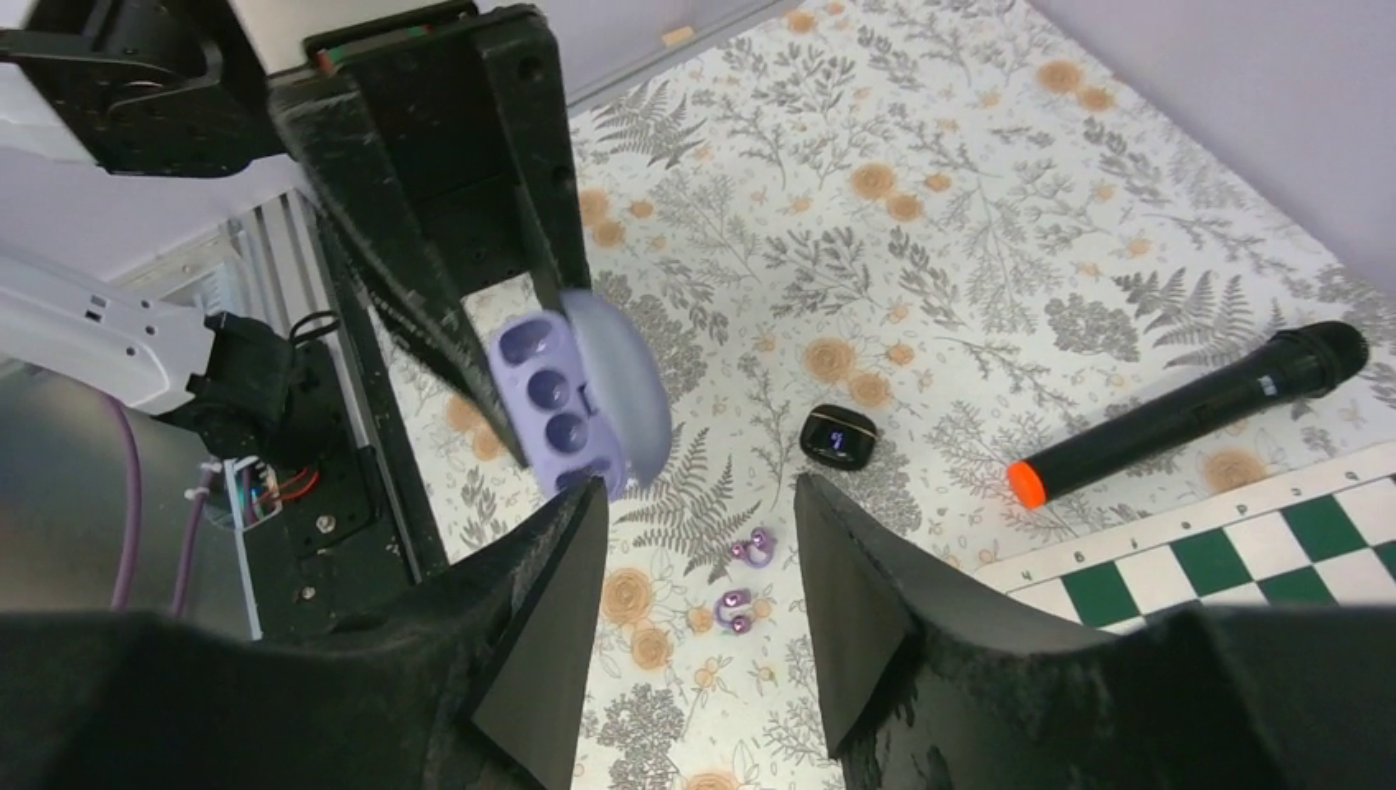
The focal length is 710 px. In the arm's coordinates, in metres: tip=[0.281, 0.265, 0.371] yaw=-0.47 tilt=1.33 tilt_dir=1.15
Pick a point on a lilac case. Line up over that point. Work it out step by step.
Lilac case: pixel (568, 440)
Spot straight below the gripper: (800, 669)
Gap right in the image ≈ -0.051 m
Gap up in the image ≈ 0.036 m
Image right, in the arm's axes = (cos(yaw), sin(yaw)) = (cos(-0.47), sin(-0.47)) = (0.892, -0.453)
Image up, in the arm's axes = (-sin(yaw), cos(yaw)) = (0.453, 0.892)
Move = gap right × image right + gap up × image up = -0.051 × (0.892, -0.453) + 0.036 × (0.453, 0.892) = (-0.029, 0.055) m
Goal = tip + move = (0.281, 0.265) + (-0.029, 0.055) = (0.252, 0.320) m
Distance to move = √((-0.029)² + 0.055²) = 0.062 m
Already lined up (within 0.02 m)? 0.062 ≥ 0.02, so no
